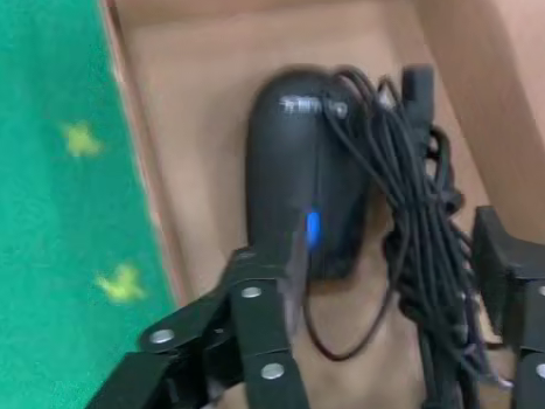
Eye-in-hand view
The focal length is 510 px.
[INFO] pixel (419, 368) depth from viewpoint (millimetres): 263
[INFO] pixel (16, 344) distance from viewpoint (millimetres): 247
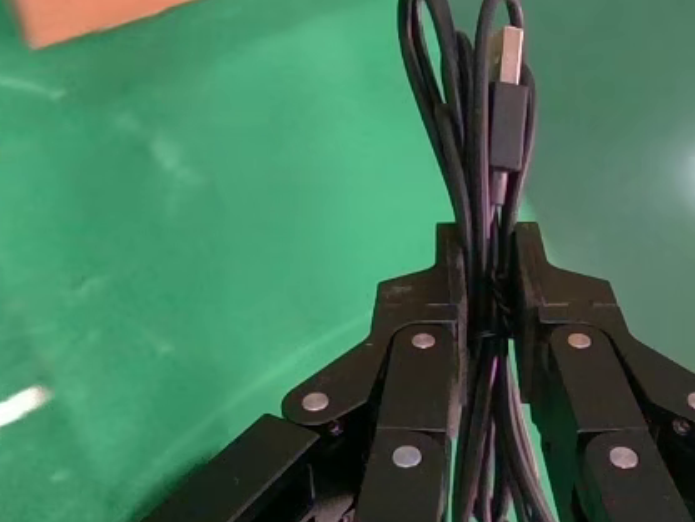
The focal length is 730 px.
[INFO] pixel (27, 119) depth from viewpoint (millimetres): 338
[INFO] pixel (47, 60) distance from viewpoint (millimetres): 345
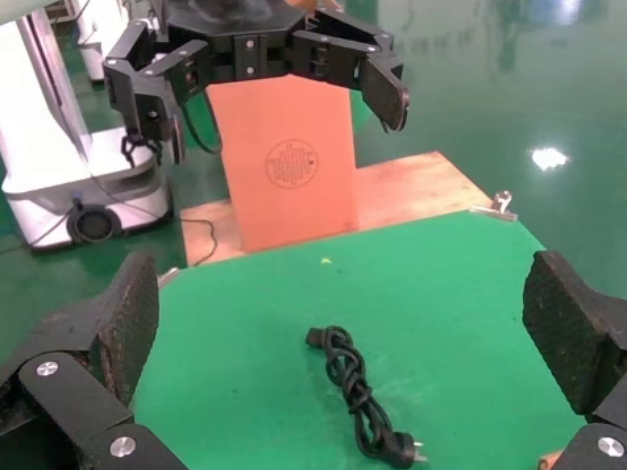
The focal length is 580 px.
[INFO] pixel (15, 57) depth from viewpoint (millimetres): 1935
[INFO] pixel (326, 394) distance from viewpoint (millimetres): 655
